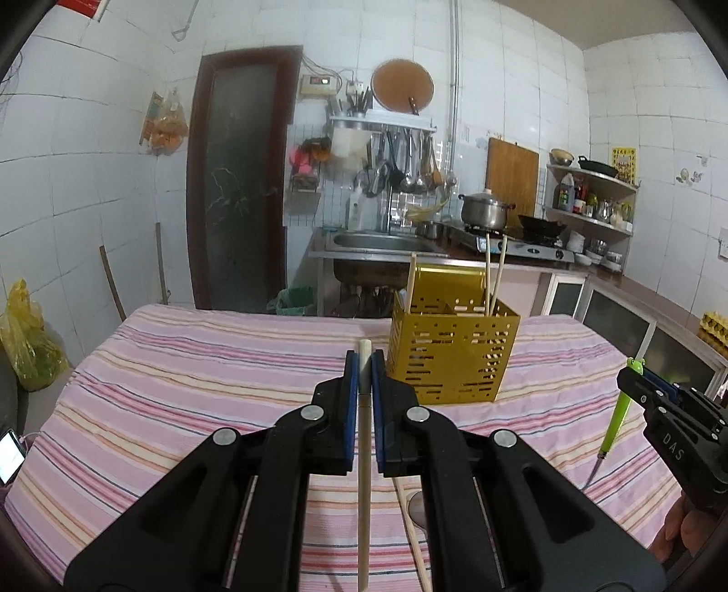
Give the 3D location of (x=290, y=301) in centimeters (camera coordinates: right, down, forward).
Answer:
(-39.7, 6.1, 150.0)

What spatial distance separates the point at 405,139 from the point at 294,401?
4.787ft

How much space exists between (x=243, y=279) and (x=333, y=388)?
1721 mm

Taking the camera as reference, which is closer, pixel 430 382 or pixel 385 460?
pixel 385 460

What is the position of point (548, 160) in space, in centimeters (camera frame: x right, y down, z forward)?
(131.8, -93.3, 153.7)

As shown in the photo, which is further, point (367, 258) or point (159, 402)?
point (367, 258)

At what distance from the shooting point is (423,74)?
126.1 cm

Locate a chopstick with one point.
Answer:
[364,478]

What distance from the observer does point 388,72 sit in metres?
1.241

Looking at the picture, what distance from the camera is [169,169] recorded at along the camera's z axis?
1298mm

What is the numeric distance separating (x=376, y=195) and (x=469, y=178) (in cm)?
60.3

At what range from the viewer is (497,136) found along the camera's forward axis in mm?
1457

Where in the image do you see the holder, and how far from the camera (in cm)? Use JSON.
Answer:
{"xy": [453, 353], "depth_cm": 31.1}

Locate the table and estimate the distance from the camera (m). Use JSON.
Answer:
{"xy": [182, 378], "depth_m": 0.313}

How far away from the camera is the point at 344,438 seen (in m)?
0.066

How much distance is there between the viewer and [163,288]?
1.511 meters

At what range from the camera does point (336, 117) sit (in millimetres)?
1260

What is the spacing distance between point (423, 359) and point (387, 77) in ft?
5.220

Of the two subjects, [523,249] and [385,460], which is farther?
[523,249]

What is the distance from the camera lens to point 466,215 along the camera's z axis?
1306mm
